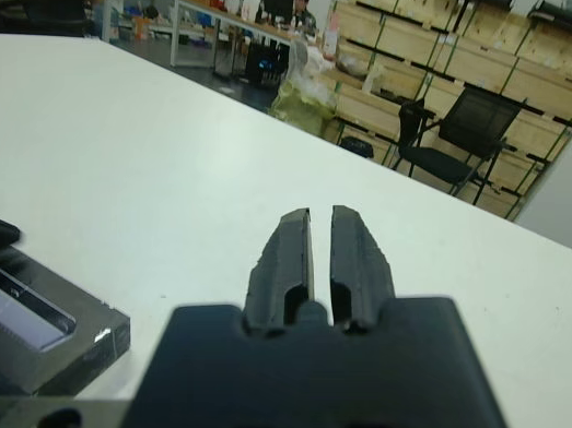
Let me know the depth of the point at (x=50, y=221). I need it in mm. 272 mm
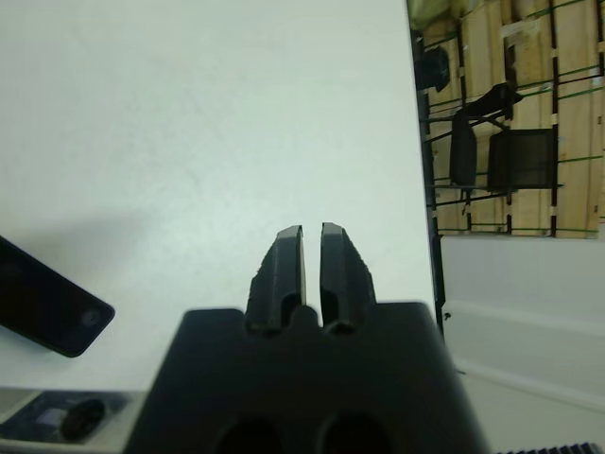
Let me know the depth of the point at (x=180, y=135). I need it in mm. 173 mm
